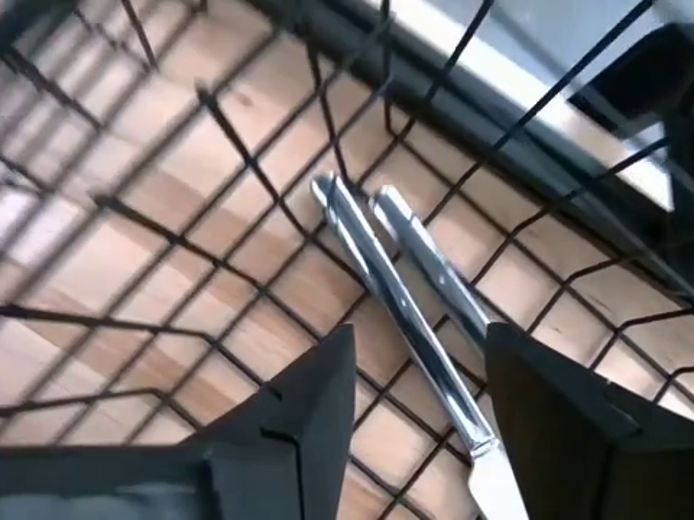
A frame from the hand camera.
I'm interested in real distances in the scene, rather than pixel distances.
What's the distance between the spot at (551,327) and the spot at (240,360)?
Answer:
Estimated: 11.7cm.
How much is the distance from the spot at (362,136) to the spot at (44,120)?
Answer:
My estimate is 11.5cm.
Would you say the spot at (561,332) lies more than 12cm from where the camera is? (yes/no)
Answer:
yes
